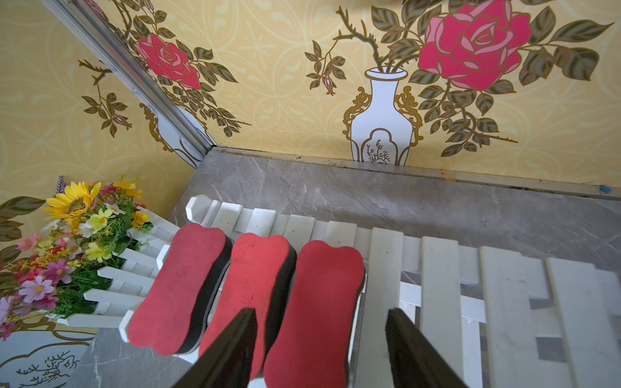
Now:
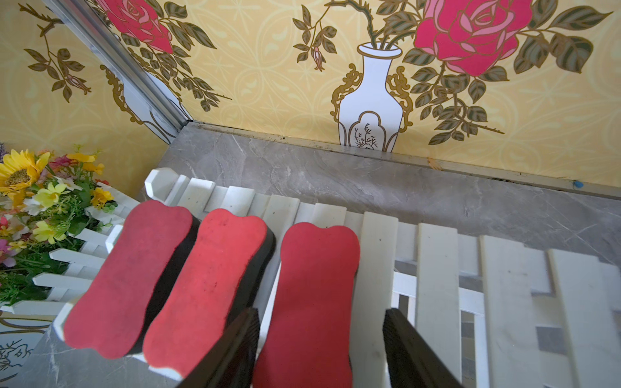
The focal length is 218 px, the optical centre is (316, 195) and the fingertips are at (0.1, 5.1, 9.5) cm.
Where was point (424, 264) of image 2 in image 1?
[428, 275]
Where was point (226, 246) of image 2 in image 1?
[257, 264]
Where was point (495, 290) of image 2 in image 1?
[495, 297]
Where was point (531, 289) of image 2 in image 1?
[530, 296]
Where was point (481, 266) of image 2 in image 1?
[481, 275]
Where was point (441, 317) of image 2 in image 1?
[443, 322]
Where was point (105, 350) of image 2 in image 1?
[160, 348]
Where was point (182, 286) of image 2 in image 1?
[224, 301]
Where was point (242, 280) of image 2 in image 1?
[273, 291]
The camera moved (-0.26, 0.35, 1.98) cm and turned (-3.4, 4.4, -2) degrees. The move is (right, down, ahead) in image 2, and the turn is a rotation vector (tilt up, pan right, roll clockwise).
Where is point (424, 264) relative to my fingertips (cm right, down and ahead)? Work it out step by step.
Same point in image 1: (428, 275)
Lens distortion: small
Corrected for the turn = (428, 275) rotated by (3.4, -4.4, 2) degrees = (403, 261)
Parallax in x = 403 - 424 = -21 px
Pixels from centre = 403 - 316 = 87 px
Depth = (focal length * move right - pixels from centre * move ahead) / parallax = (218 * (-0.26) - 87 * 1.98) / (-21) = (-56.68 - 172.26) / (-21) = -228.94 / (-21) = 10.9 cm
Right of the camera: about 5.4 cm
Down from the camera: about 3.2 cm
Offset = (right, down, depth) - fingertips = (5.4, 3.2, 10.9) - (0.1, 5.1, 9.5) = (5.3, -1.9, 1.4) cm
Between the fingers? no
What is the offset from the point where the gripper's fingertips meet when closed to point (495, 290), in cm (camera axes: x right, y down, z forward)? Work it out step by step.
Same point in image 1: (495, 297)
Lens distortion: small
Corrected for the turn = (495, 297) rotated by (3.4, -4.4, 2) degrees = (462, 282)
Parallax in x = 462 - 495 = -33 px
Pixels from centre = 462 - 316 = 146 px
Depth = (focal length * move right - pixels from centre * move ahead) / parallax = (218 * (-0.26) - 146 * 1.98) / (-33) = (-56.68 - 289.08) / (-33) = -345.76 / (-33) = 10.5 cm
Right of the camera: about 8.6 cm
Down from the camera: about 4.3 cm
Offset = (right, down, depth) - fingertips = (8.6, 4.3, 10.5) - (0.1, 5.1, 9.5) = (8.5, -0.8, 1.0) cm
Between the fingers? no
